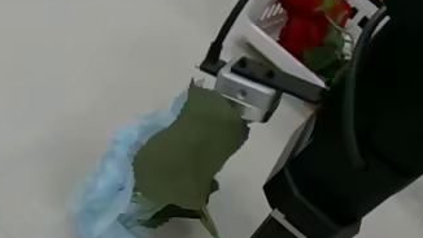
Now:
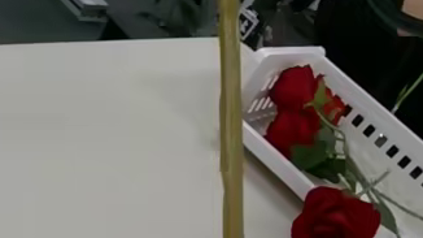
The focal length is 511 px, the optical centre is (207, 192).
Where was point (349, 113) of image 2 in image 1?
[355, 15]
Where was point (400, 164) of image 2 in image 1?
hidden
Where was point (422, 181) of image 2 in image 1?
out of view
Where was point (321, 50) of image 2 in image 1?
out of view
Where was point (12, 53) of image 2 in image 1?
out of view
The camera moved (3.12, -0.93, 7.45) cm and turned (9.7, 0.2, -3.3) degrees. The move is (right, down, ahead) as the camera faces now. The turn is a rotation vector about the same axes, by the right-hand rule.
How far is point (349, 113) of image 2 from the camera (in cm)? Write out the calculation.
In image 1: (355, 15)
Lens distortion: small
With the camera's turn undone = (355, 15) rotated by (-9.7, -0.2, 3.3) degrees = (354, 116)
Shift in x = 354 − 349 = 5 px, too small to triangulate
Depth ≈ 84.0 cm
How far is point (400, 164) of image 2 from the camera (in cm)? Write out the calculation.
In image 1: hidden, so can't triangulate
Depth ≈ 81.9 cm
